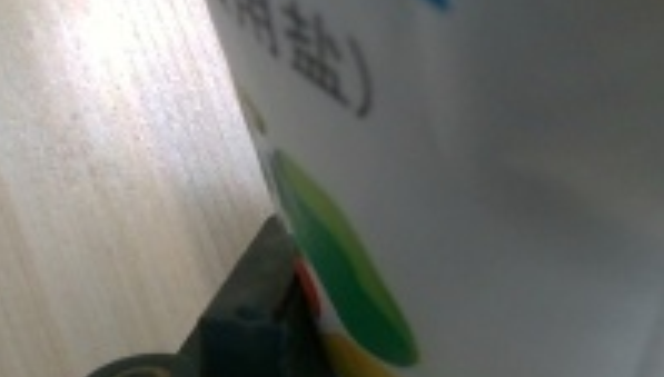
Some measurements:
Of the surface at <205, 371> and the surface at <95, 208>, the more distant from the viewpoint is the surface at <95, 208>.
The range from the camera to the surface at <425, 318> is 61 millimeters.
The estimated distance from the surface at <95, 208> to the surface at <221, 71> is 40 millimeters.
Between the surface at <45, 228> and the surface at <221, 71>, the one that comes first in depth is the surface at <45, 228>.
